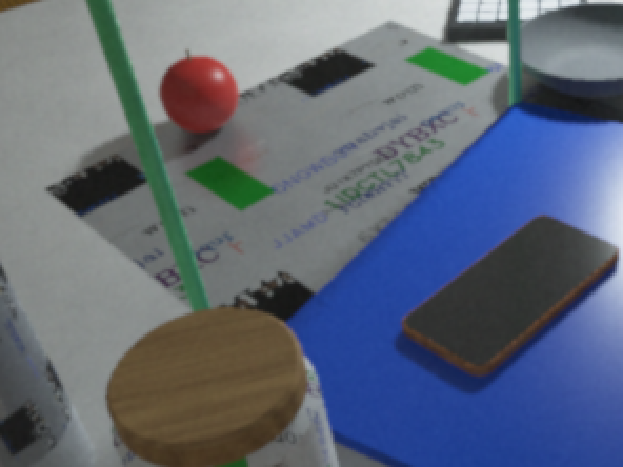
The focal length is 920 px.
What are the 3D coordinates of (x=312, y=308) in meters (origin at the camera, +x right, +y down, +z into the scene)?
(0.001, 0.048, 0.590)

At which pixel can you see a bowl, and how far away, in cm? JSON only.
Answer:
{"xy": [600, 47], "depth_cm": 81.4}

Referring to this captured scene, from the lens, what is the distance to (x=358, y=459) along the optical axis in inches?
19.61

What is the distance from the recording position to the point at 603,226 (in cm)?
60.7

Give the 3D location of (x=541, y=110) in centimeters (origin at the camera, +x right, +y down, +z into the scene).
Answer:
(18.4, -9.9, 73.7)

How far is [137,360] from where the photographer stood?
1.221 feet

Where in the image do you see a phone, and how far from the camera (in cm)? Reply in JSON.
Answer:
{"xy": [510, 293], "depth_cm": 55.7}

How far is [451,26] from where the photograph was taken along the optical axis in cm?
87.4

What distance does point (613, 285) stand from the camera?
55.9cm

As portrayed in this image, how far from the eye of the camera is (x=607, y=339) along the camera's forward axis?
52.3 cm

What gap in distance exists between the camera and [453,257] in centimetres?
60.7

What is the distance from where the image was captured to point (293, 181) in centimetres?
73.0
